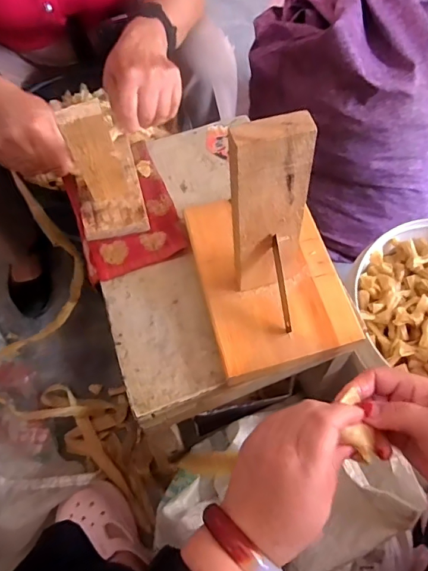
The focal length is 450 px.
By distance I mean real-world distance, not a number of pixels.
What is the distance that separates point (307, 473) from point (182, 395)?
17.2cm

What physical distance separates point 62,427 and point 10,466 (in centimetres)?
15.9

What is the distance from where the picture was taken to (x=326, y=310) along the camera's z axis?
0.442m

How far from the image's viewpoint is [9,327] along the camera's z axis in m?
0.985

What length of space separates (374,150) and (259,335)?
569mm

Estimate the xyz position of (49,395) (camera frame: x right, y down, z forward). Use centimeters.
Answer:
(-31.6, 21.4, 89.1)

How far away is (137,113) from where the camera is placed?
0.556 meters

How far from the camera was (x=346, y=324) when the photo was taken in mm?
433

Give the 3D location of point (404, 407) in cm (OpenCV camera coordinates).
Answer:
(14.1, 9.0, 31.8)

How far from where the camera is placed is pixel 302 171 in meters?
0.329

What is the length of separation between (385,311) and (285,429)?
36.2 cm

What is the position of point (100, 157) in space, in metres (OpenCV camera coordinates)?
(-0.118, -0.135, 0.486)

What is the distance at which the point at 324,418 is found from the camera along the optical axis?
302 mm

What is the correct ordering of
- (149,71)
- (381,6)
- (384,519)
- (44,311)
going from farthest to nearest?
(44,311) → (381,6) → (149,71) → (384,519)

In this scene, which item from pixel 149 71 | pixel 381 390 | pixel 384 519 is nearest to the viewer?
pixel 381 390

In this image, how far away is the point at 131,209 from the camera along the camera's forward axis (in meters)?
0.532

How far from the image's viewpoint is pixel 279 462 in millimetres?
297

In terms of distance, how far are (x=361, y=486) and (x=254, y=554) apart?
247mm

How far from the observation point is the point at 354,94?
2.590ft

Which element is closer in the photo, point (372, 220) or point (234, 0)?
point (372, 220)

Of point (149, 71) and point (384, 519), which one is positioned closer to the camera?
point (384, 519)

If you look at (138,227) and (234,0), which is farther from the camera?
(234,0)

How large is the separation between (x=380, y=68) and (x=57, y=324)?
774 millimetres
